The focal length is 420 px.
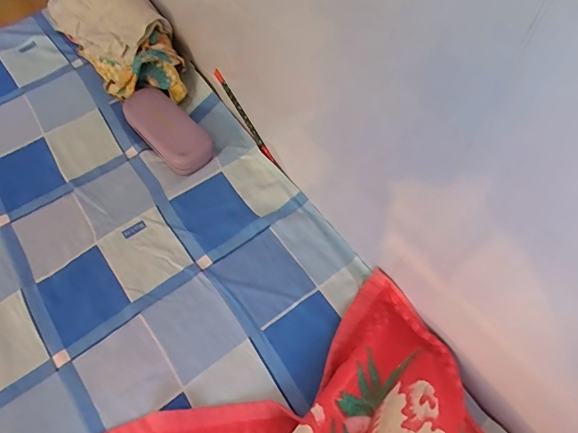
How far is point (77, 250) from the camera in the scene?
0.530 metres

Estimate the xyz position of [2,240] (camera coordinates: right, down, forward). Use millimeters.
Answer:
(-368, 31, 533)

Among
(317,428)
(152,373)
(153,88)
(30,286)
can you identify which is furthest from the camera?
(153,88)

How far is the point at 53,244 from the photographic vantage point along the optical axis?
52.9 cm

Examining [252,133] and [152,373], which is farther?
[252,133]

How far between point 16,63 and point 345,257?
62.2 cm

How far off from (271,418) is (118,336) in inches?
7.77

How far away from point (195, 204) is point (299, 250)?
155 mm

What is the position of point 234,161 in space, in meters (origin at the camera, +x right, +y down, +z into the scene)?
(-0.078, -0.078, 0.596)

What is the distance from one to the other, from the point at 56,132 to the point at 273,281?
0.399 m

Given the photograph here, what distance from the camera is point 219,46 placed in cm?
62.5

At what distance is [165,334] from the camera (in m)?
0.483

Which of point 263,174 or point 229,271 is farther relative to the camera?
point 263,174

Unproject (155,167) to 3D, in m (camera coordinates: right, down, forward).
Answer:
(-0.190, -0.070, 0.593)

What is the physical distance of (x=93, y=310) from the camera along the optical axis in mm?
493

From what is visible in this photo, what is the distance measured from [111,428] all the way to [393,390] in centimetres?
29.7

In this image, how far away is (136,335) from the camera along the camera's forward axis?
47.9 centimetres

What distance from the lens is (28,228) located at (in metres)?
0.545

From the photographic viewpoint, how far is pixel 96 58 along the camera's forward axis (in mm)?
621

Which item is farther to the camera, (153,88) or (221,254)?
(153,88)

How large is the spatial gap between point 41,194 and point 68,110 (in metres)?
0.168

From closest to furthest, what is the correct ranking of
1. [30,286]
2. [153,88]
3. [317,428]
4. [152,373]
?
[317,428] < [152,373] < [30,286] < [153,88]

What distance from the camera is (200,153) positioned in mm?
566
